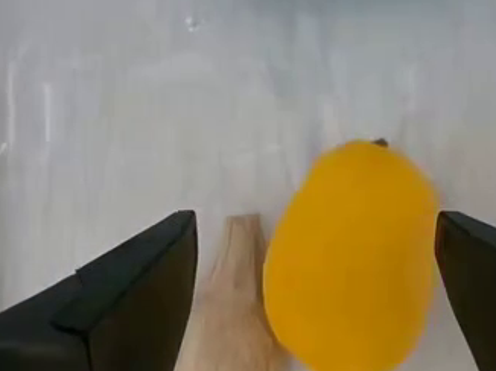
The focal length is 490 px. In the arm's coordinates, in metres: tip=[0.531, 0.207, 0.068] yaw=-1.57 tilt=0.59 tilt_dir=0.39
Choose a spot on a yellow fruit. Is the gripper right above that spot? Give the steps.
Yellow fruit: at (350, 260)
Spot straight below the gripper: (338, 240)
Error right in the picture ≈ 0.003 m
Error up in the picture ≈ -0.005 m
Picture right, in the arm's axes = (cos(yaw), sin(yaw)) = (cos(-1.57), sin(-1.57)) = (0.001, -1.000)
Picture up, in the arm's axes = (-sin(yaw), cos(yaw)) = (1.000, 0.001)
Move = error right × picture right + error up × picture up = 0.003 × (0.001, -1.000) + (-0.005) × (1.000, 0.001) = (-0.005, -0.003) m
New position = tip + move = (0.531, 0.207) + (-0.005, -0.003) = (0.526, 0.204) m
Distance to move = √((-0.005)² + (-0.003)²) = 0.006 m
Lined up (within 0.02 m)? 0.006 < 0.02, so yes
